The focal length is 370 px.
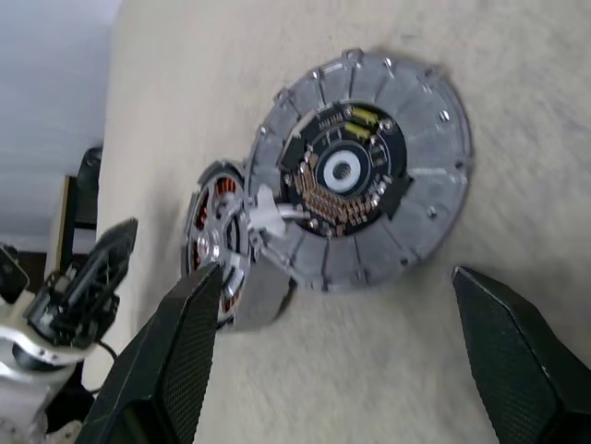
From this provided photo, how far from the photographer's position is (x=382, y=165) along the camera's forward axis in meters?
0.116

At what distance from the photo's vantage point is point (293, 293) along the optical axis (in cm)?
16.1

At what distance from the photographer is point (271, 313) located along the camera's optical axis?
16.4cm

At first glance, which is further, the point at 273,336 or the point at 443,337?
the point at 273,336

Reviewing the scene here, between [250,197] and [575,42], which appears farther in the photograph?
[250,197]

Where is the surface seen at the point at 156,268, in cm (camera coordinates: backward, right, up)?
(-32.0, -11.9, -4.0)

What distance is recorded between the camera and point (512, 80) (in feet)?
0.312

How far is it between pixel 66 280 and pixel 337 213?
0.241m

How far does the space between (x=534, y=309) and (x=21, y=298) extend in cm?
32.2

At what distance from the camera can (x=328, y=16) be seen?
16.2 cm

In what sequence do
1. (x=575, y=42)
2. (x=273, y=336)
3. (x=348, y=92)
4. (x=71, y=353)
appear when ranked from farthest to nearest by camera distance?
(x=71, y=353) → (x=273, y=336) → (x=348, y=92) → (x=575, y=42)

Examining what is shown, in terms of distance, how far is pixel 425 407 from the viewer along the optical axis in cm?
10.5

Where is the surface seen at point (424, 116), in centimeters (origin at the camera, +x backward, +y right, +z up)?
(-10.9, 4.0, 3.2)

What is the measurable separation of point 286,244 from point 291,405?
0.071 m

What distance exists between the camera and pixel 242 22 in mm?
232

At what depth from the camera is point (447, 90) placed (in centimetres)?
10.5

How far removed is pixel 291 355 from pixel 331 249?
0.060m

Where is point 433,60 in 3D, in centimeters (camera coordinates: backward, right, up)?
(-11.3, 4.5, 5.1)

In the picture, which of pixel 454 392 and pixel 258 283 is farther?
pixel 258 283

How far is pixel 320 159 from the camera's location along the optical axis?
131 mm

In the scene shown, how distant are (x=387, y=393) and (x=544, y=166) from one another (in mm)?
80

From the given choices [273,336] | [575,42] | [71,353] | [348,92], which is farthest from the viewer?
[71,353]

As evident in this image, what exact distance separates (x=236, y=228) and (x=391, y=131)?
0.259 ft
